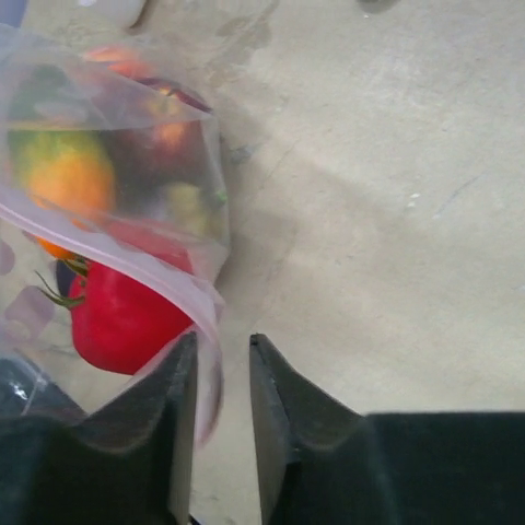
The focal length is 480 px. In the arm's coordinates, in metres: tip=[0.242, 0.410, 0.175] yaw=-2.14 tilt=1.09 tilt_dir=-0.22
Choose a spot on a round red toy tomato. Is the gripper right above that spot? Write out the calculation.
Round red toy tomato: at (125, 324)
Spot straight below the gripper: (375, 351)
Gap right in the picture ≈ -0.093 m
Gap up in the picture ≈ 0.014 m
Picture right, in the arm's axes = (cos(yaw), sin(yaw)) = (cos(-2.14), sin(-2.14)) = (-0.539, -0.842)
Picture up, in the arm's axes = (-sin(yaw), cos(yaw)) = (0.842, -0.539)
Move = gap right × picture right + gap up × picture up = -0.093 × (-0.539, -0.842) + 0.014 × (0.842, -0.539) = (0.062, 0.071) m
New position = tip + move = (0.242, 0.410) + (0.062, 0.071) = (0.304, 0.481) m
Distance to move = √(0.062² + 0.071²) = 0.094 m
Lined up (within 0.02 m)? 0.094 ≥ 0.02, so no
